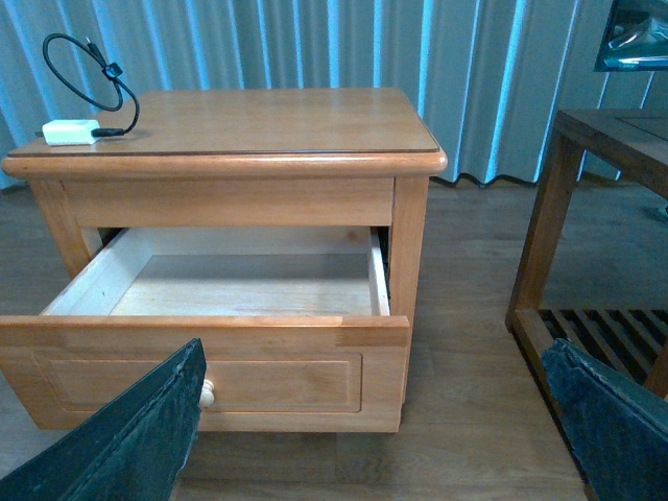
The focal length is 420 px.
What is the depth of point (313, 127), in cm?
51.5
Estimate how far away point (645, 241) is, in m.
1.184
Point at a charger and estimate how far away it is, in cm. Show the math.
Position in the image: (69, 132)
Opposite edges: (42, 132), (92, 132)
Apparent size = 92 - 42 = 50 px
Actual size ≈ 5.2 cm
Depth = focal length · actual size / apparent size = 420 · 5.2 / 50 = 43.7 cm
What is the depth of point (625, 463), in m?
0.074
